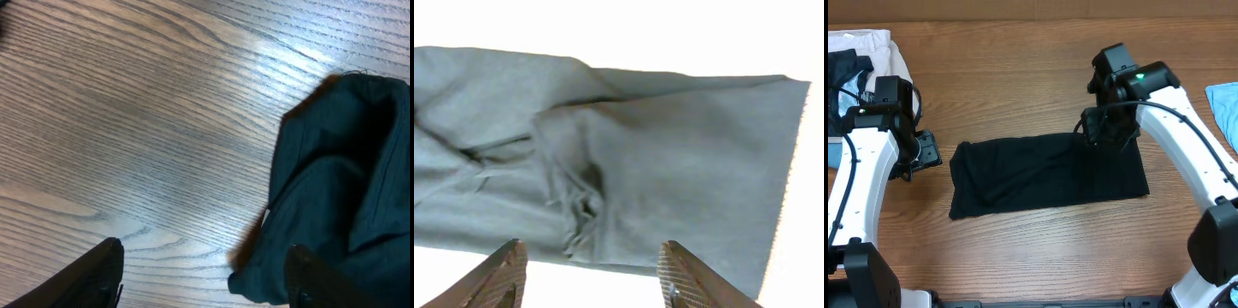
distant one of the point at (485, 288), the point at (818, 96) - the point at (818, 96)
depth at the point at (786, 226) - 0.23 m
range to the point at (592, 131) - 0.21 m
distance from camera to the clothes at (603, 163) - 0.22 m
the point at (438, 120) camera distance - 0.22 m
